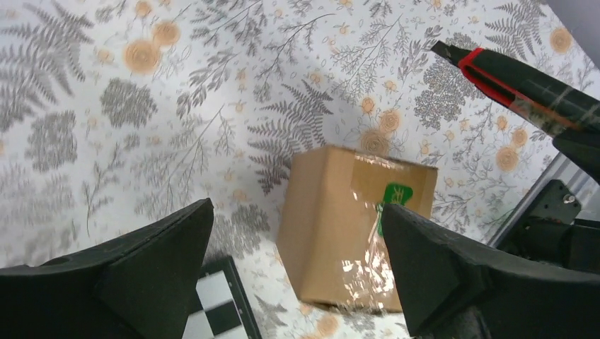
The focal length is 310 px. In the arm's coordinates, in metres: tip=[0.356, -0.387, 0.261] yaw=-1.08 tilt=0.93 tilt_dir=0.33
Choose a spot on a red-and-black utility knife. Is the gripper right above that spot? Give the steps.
Red-and-black utility knife: pixel (557, 107)
Spot straight below the gripper: (258, 194)
Offset right in the image ≈ 0.145 m
Offset up in the image ≈ 0.057 m
Image right, in the arm's axes = (cos(yaw), sin(yaw)) = (cos(-1.08), sin(-1.08)) = (0.471, -0.882)
Image up, in the arm's axes = (-sin(yaw), cos(yaw)) = (0.882, 0.471)
Move = offset right × image right + offset up × image up = 0.145 × (0.471, -0.882) + 0.057 × (0.882, 0.471) = (0.119, -0.101) m
New position = tip + move = (0.356, -0.387) + (0.119, -0.101) = (0.475, -0.488) m
Distance to move = √(0.119² + (-0.101)²) = 0.156 m
Lined up (within 0.02 m)? 0.156 ≥ 0.02, so no
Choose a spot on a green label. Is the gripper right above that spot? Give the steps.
Green label: pixel (398, 193)
Spot straight below the gripper: (258, 194)
Offset right in the image ≈ 0.092 m
Offset up in the image ≈ 0.006 m
Image right, in the arm's axes = (cos(yaw), sin(yaw)) = (cos(-1.08), sin(-1.08)) = (0.471, -0.882)
Image up, in the arm's axes = (-sin(yaw), cos(yaw)) = (0.882, 0.471)
Move = offset right × image right + offset up × image up = 0.092 × (0.471, -0.882) + 0.006 × (0.882, 0.471) = (0.049, -0.078) m
New position = tip + move = (0.356, -0.387) + (0.049, -0.078) = (0.405, -0.465) m
Distance to move = √(0.049² + (-0.078)²) = 0.092 m
Lined up (within 0.02 m)? 0.092 ≥ 0.02, so no
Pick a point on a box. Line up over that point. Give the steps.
Box: pixel (344, 180)
Spot straight below the gripper: (258, 194)
Offset right in the image ≈ 0.048 m
Offset up in the image ≈ 0.016 m
Image right, in the arm's axes = (cos(yaw), sin(yaw)) = (cos(-1.08), sin(-1.08)) = (0.471, -0.882)
Image up, in the arm's axes = (-sin(yaw), cos(yaw)) = (0.882, 0.471)
Move = offset right × image right + offset up × image up = 0.048 × (0.471, -0.882) + 0.016 × (0.882, 0.471) = (0.037, -0.035) m
New position = tip + move = (0.356, -0.387) + (0.037, -0.035) = (0.393, -0.422) m
Distance to move = √(0.037² + (-0.035)²) = 0.051 m
Lined up already (within 0.02 m)? 0.051 ≥ 0.02, so no
